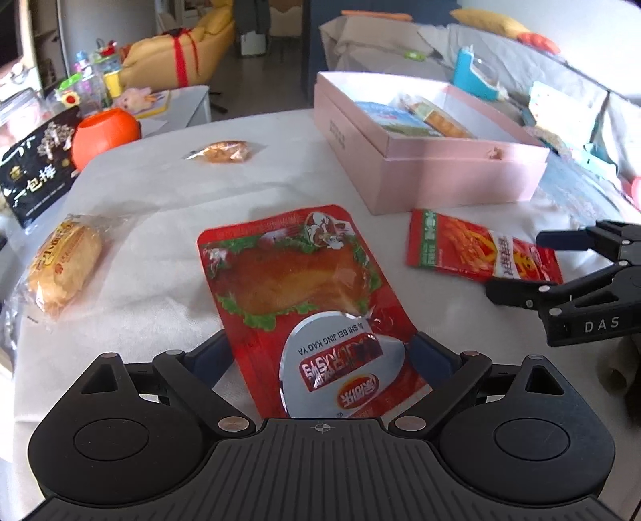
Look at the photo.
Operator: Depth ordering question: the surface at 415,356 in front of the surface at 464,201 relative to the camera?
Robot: yes
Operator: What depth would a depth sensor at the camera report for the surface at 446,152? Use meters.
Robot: It's 0.198 meters away.
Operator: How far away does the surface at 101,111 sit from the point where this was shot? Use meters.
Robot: Approximately 0.474 meters.
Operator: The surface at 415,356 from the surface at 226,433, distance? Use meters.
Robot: Estimated: 0.085 meters.
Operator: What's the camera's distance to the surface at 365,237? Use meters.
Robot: That's 0.212 meters.
